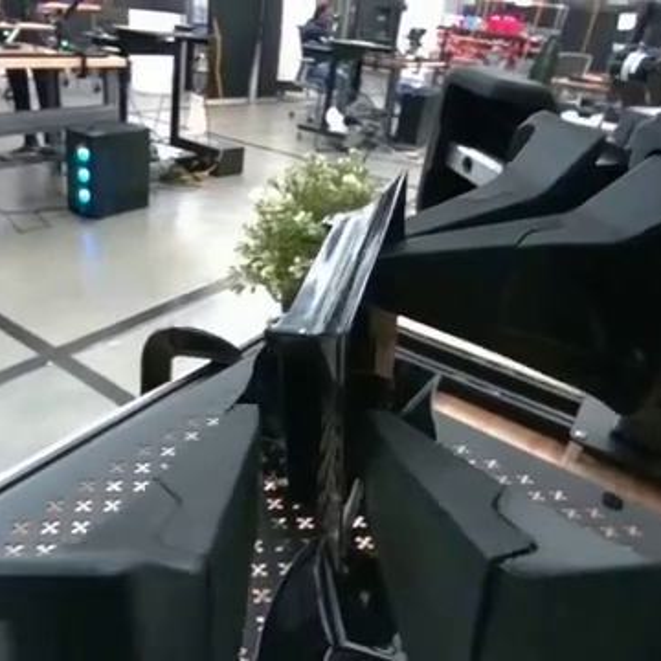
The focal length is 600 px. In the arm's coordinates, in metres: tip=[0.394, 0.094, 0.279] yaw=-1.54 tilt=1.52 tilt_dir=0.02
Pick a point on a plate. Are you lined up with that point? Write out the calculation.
Plate: pixel (316, 397)
Where the gripper would land, going straight down: (321, 439)
Gap right in the picture ≈ -0.003 m
Gap up in the picture ≈ -0.005 m (as if seen from straight overhead; perspective puts the point's pixel above the landing spot)
Picture right, in the arm's axes = (cos(yaw), sin(yaw)) = (cos(-1.54), sin(-1.54)) = (0.031, -1.000)
Picture up, in the arm's axes = (-sin(yaw), cos(yaw)) = (1.000, 0.031)
Move = gap right * picture right + gap up * picture up = -0.003 * (0.031, -1.000) + (-0.005) * (1.000, 0.031) = (-0.005, 0.003) m
Goal = tip + move = (0.394, 0.094) + (-0.005, 0.003) = (0.389, 0.097) m
Length of the move = sqrt((-0.005)^2 + 0.003^2) = 0.006 m
Lined up (within 0.02 m)? 0.006 < 0.02, so yes
